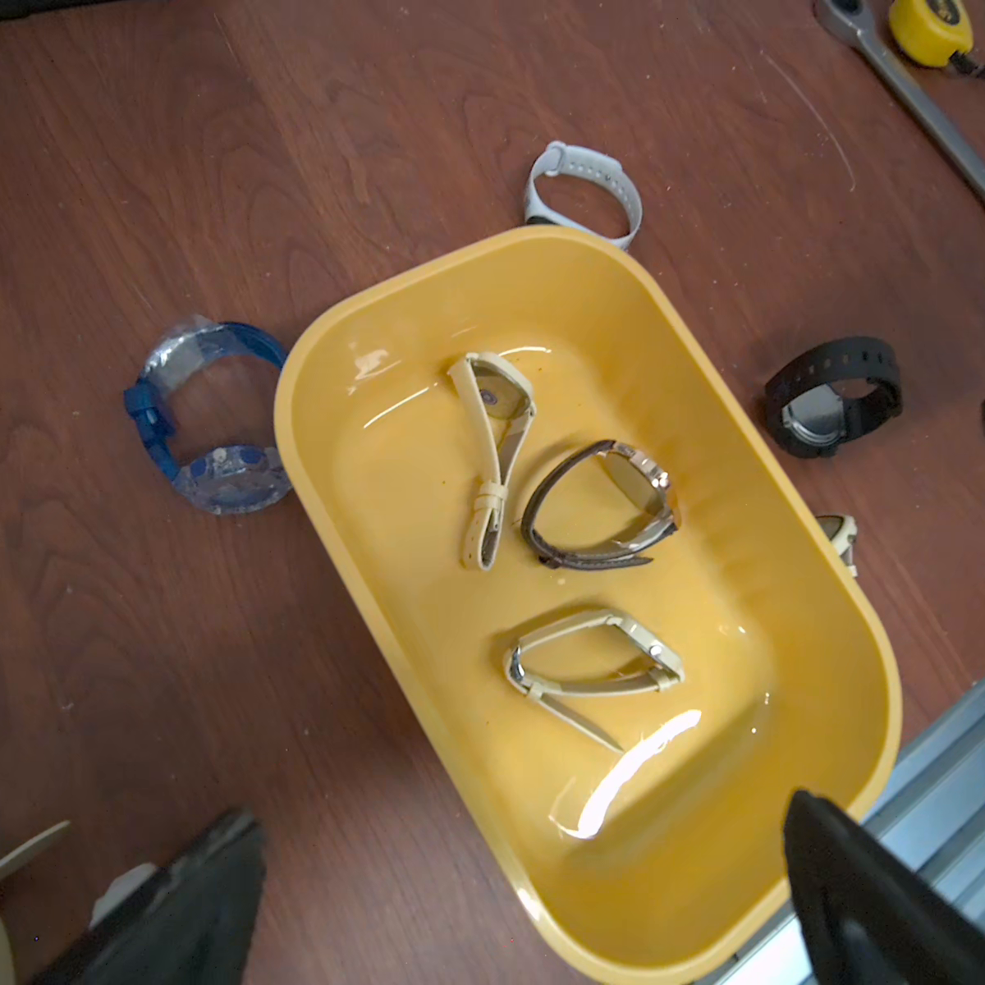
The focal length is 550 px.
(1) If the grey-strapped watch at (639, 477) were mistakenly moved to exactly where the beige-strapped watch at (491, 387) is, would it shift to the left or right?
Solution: left
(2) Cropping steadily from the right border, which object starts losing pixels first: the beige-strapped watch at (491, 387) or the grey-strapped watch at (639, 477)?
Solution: the grey-strapped watch
